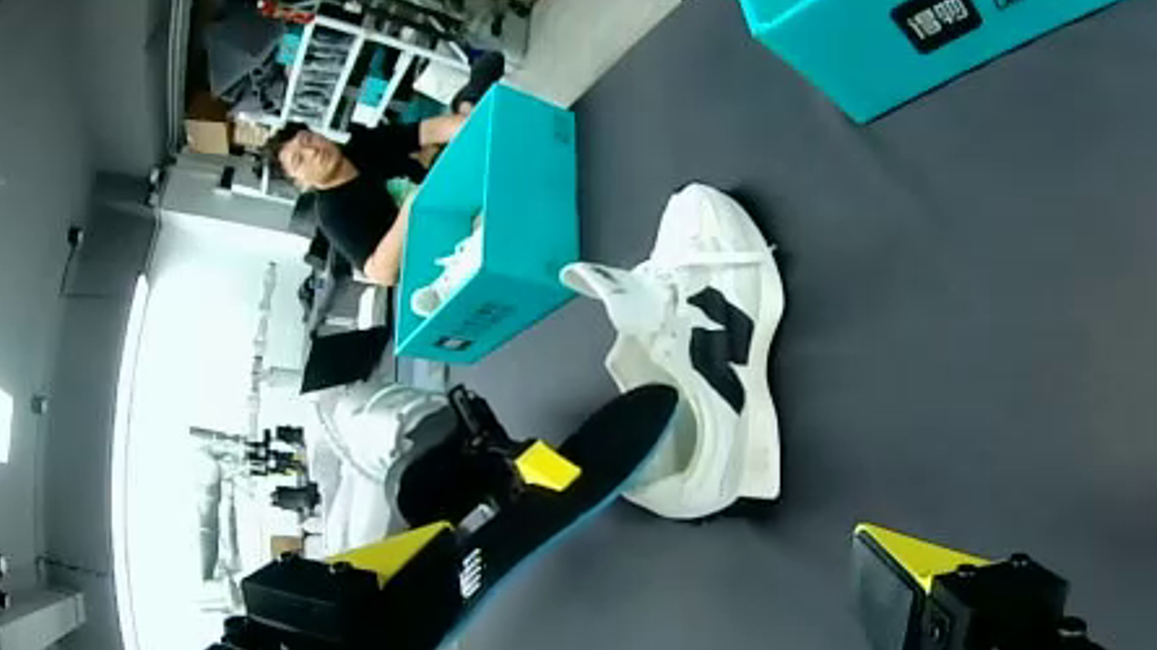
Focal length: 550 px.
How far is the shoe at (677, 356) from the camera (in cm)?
44.4
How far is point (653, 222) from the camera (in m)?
0.592
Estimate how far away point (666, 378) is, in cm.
43.9
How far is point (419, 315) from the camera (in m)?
0.876
